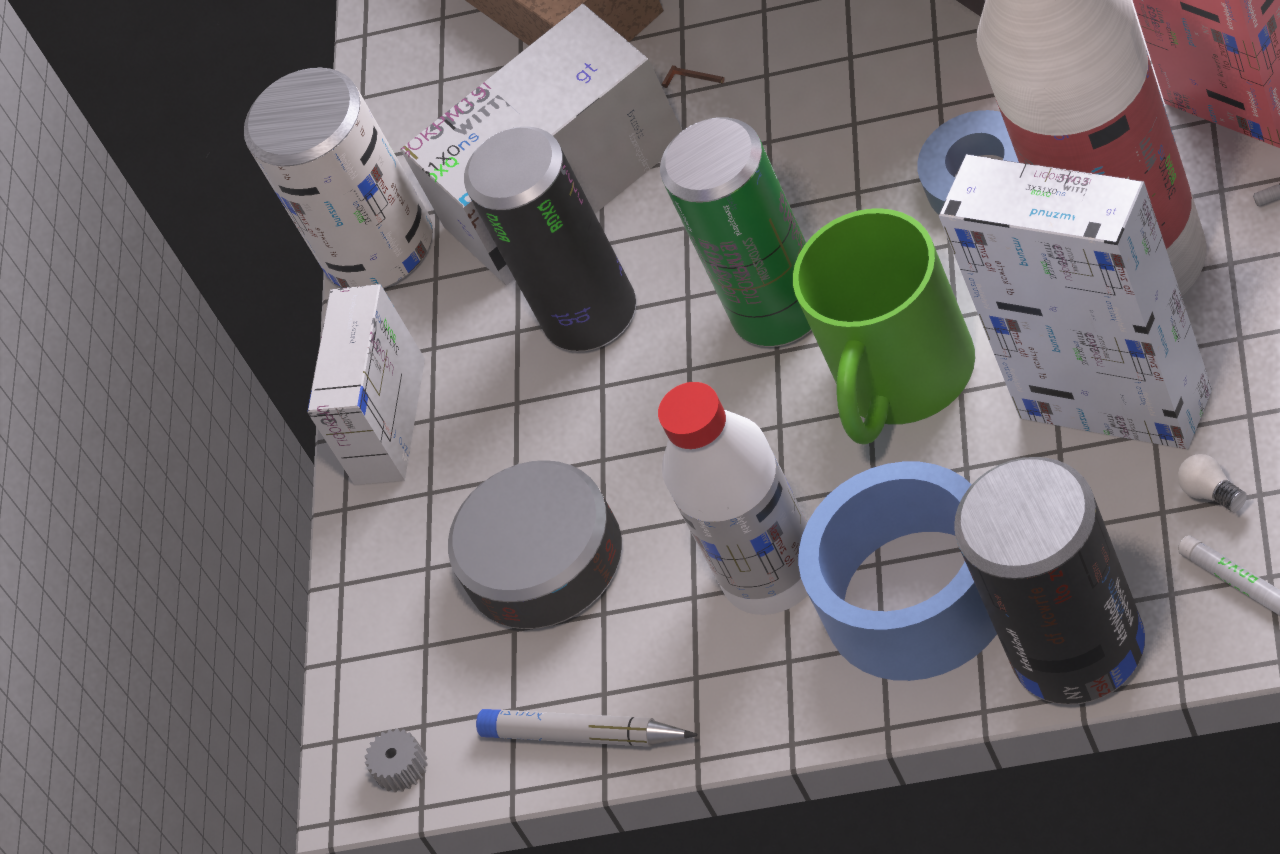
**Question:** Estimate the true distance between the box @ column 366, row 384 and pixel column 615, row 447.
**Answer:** The distance of the box @ column 366, row 384 from pixel column 615, row 447 is about 0.13 meters.

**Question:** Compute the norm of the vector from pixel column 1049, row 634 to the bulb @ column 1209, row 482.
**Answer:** The distance from pixel column 1049, row 634 to the bulb @ column 1209, row 482 is 0.14 meters.

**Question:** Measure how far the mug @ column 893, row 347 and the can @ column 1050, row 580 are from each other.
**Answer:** The can @ column 1050, row 580 lies at a distance from the mug @ column 893, row 347 of about 0.21 meters.

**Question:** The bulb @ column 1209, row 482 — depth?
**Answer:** The z-distance from the camera to the bulb @ column 1209, row 482 is 1.89 meters.

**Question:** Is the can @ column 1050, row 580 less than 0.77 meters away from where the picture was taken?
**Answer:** No.

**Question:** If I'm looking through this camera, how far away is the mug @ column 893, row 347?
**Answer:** The mug @ column 893, row 347 sits 1.94 meters from the camera.

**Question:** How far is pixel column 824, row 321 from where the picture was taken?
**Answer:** The camera is separated from pixel column 824, row 321 by 1.93 meters.

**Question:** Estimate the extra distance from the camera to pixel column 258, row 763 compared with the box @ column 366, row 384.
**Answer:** Along the depth axis, pixel column 258, row 763 lies beyond the box @ column 366, row 384 by 0.92 meters.

